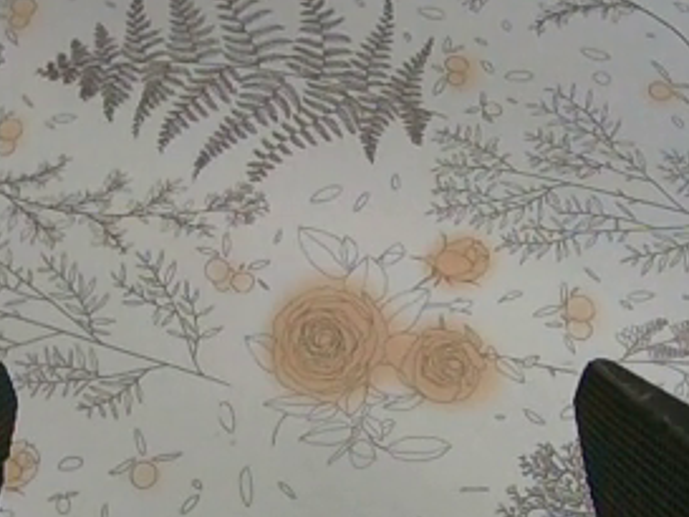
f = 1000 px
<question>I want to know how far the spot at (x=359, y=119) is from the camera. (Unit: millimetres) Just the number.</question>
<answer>384</answer>
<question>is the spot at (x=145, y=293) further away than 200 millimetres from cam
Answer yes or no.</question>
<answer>yes</answer>
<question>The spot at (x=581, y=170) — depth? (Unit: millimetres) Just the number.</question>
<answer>373</answer>
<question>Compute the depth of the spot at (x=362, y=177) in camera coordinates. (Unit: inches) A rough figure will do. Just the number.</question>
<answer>15</answer>
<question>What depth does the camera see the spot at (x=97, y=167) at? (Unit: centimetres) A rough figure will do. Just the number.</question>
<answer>38</answer>
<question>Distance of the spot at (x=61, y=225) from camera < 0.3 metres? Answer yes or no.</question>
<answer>no</answer>
